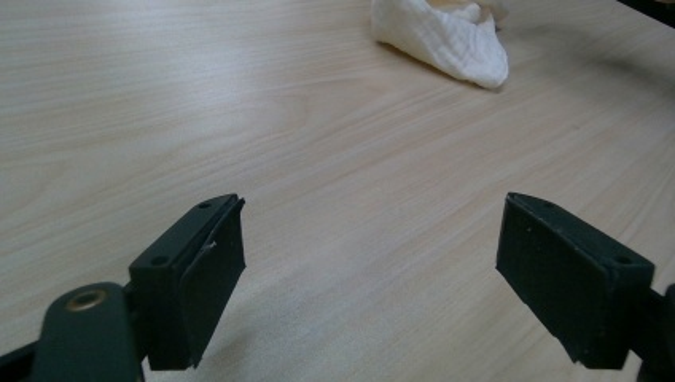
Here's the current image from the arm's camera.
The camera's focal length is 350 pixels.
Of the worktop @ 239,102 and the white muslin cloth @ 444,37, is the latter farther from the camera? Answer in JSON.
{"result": true}
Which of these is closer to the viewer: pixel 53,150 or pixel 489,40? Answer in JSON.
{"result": "pixel 53,150"}
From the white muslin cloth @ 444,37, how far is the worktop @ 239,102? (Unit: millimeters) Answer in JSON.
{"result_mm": 161}
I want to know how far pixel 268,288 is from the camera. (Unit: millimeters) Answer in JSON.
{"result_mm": 132}
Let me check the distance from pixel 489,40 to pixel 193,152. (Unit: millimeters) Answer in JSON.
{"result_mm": 252}
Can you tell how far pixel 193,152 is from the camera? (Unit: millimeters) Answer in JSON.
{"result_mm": 167}
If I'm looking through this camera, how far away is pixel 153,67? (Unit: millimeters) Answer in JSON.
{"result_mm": 200}
